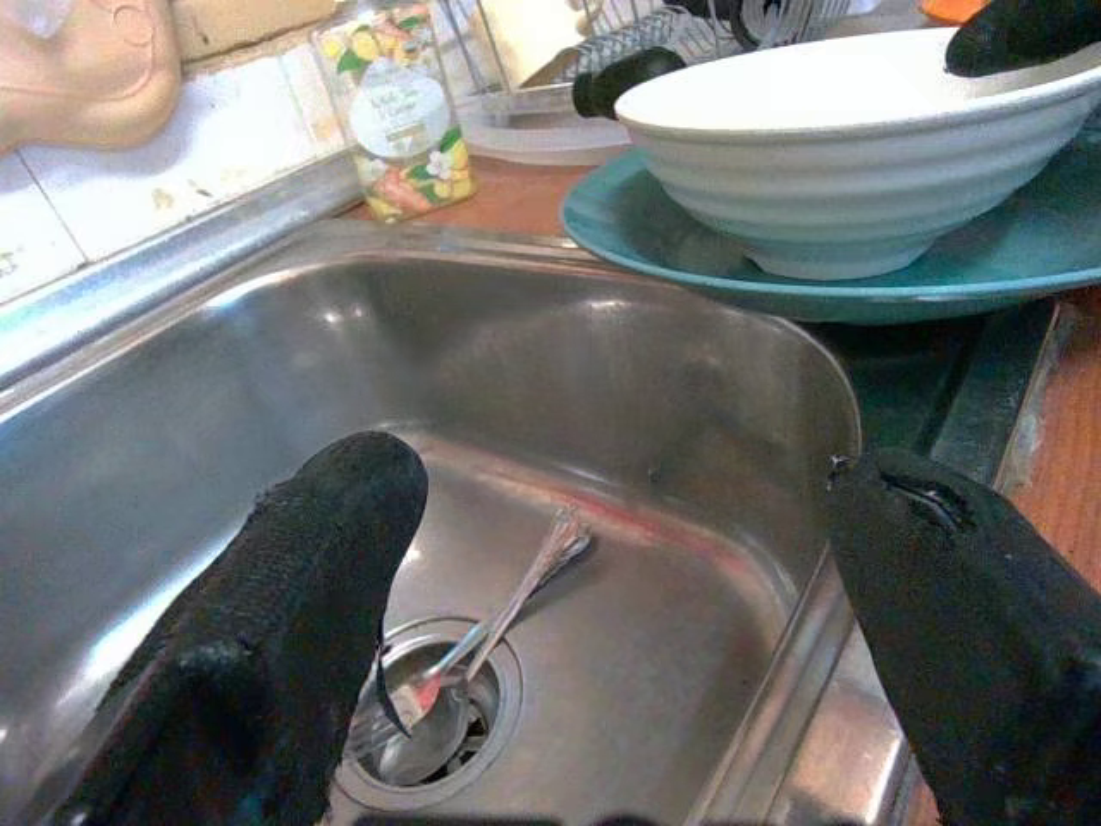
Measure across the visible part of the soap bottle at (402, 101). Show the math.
Physical size: about 7.0 cm
Edge pixels: (341, 118), (447, 89)
Size in the image = sqrt((447 - 341)^2 + (118 - 89)^2) = 110 px
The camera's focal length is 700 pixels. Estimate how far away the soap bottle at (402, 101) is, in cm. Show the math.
Depth = focal length * physical size / size in the image = 700 * 7.0 / 110 = 44.5 cm
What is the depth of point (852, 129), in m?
0.183
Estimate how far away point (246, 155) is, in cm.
49.6
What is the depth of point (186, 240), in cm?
45.6
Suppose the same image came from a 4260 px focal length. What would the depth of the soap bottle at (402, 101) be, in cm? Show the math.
Depth = focal length * physical size / size in the image = 4260 * 7.0 / 110 = 271.1 cm
